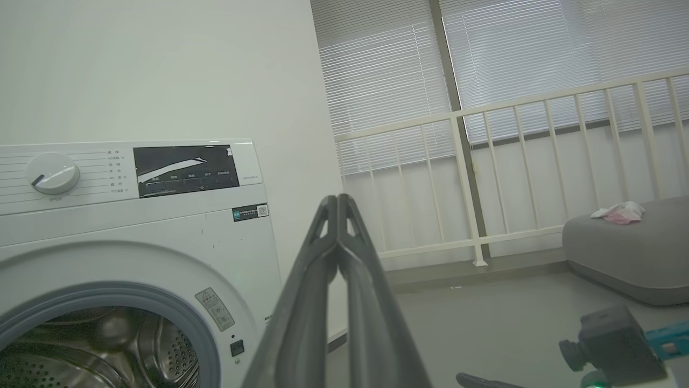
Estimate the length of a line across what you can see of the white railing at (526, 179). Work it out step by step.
Physical size ≈ 81.2 cm
Endpoints: (511, 100), (537, 235)
Apparent size = sqrt((537 - 511)^2 + (235 - 100)^2) = 137 px
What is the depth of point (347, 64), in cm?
172.0
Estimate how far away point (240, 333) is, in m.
0.467
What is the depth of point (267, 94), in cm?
100.9
